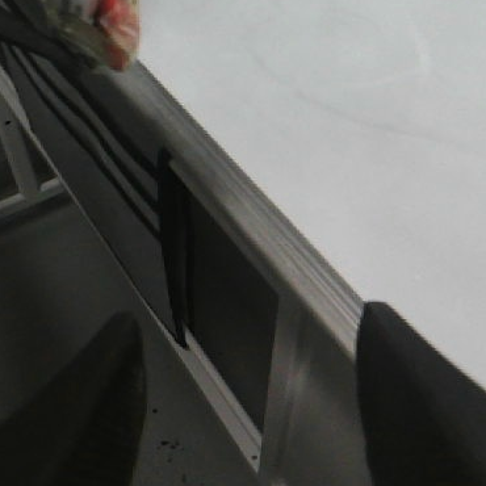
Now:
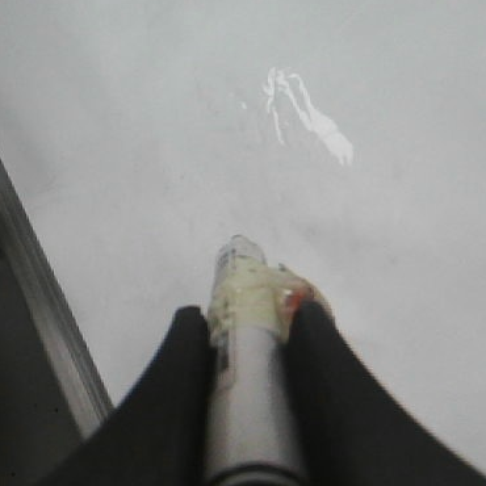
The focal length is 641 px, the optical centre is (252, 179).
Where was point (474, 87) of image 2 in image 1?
out of view
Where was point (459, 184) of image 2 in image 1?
out of view
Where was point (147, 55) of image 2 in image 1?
out of view
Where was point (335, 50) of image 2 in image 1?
out of view
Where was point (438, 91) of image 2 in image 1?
out of view
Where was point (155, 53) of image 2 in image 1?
out of view
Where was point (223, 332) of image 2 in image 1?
moved
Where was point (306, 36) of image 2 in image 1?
out of view
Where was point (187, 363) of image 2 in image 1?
on the gripper
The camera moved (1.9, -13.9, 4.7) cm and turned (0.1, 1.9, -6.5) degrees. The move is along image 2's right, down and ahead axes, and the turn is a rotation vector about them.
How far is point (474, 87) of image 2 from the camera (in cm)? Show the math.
In image 1: out of view, so can't triangulate
Depth by eye ≈ 21.4 cm
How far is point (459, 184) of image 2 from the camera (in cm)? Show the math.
In image 1: out of view, so can't triangulate
Depth by eye ≈ 21.1 cm
